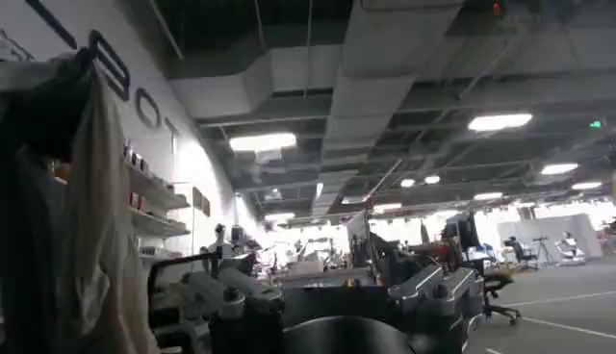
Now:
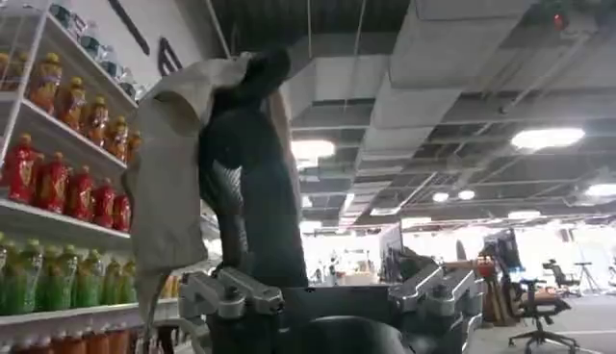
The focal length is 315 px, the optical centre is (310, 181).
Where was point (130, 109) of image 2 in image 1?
hidden
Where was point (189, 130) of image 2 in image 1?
moved
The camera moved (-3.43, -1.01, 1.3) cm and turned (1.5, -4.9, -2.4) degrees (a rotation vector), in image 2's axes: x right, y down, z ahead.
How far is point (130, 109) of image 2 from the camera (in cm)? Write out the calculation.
In image 1: hidden, so can't triangulate
Depth ≈ 112.4 cm
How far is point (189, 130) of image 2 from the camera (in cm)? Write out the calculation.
In image 1: it moved, so can't triangulate
Depth ≈ 35.7 cm
